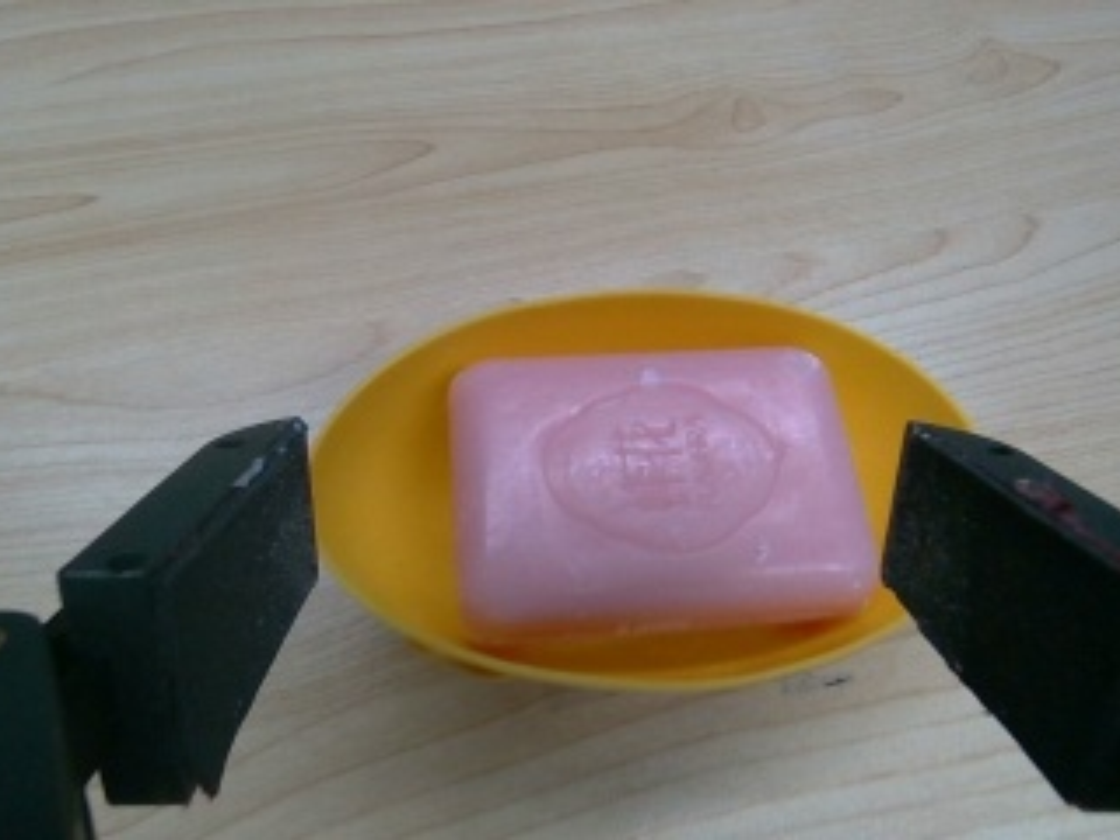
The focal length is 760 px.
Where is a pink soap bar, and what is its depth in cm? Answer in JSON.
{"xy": [656, 481], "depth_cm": 13.7}
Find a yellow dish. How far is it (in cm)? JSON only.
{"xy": [383, 460], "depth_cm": 14.9}
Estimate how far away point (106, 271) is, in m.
0.208
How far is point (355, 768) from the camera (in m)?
0.165
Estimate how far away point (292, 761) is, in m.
0.164
